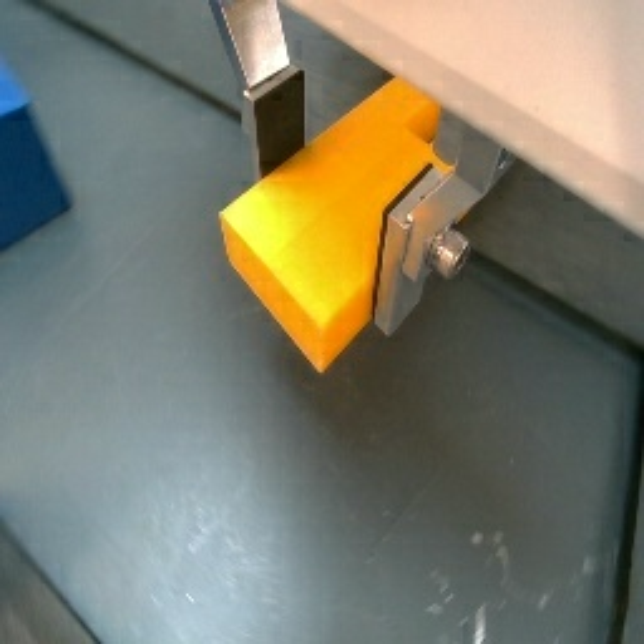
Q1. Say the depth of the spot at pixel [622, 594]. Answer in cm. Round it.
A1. roughly 14 centimeters

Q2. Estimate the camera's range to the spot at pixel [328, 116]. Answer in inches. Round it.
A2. roughly 10 inches

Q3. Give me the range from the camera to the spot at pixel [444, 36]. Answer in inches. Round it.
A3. roughly 3 inches

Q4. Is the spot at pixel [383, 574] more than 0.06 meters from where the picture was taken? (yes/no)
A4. yes

